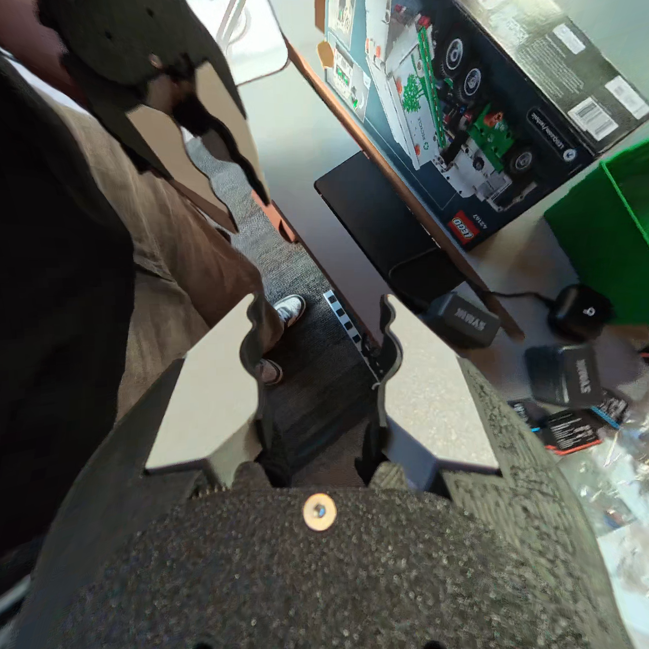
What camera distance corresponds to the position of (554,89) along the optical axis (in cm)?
22.3

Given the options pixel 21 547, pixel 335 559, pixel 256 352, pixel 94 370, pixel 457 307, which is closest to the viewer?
pixel 335 559

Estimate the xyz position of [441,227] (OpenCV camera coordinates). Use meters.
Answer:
(0.177, -0.146, 0.411)

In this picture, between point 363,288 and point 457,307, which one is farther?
point 363,288

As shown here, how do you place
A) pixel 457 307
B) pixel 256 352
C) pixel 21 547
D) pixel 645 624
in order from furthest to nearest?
pixel 645 624 → pixel 457 307 → pixel 21 547 → pixel 256 352

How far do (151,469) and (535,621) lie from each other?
0.072 m

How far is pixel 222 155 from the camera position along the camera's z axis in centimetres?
25.0

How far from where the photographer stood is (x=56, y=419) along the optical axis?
185mm

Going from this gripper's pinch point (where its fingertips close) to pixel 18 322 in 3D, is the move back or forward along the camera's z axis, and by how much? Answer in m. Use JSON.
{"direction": "forward", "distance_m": 0.021}

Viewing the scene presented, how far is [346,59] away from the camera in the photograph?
37.0 cm

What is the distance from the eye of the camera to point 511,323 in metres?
0.393

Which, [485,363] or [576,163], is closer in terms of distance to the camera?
[576,163]

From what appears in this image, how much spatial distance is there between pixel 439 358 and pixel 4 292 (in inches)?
9.91

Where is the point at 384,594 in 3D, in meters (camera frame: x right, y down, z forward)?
(0.009, 0.040, 0.041)

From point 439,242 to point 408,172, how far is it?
113 millimetres

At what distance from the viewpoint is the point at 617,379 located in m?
0.381

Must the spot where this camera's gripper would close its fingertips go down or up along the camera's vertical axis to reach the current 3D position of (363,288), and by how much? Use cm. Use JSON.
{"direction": "up", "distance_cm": 3.7}

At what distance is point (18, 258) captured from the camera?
0.180 m

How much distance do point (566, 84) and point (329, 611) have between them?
36.1cm

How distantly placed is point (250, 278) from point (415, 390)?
0.633 m

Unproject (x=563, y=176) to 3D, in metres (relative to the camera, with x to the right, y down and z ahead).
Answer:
(0.212, -0.131, 0.242)

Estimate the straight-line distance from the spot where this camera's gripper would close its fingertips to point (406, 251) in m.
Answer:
0.297

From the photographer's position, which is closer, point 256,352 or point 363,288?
point 256,352

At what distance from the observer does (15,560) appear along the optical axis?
15.6 cm

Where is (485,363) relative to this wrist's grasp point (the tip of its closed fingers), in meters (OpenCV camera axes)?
(0.230, 0.071, 0.235)

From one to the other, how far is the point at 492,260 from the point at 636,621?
1.759 ft

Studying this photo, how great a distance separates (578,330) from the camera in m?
0.361
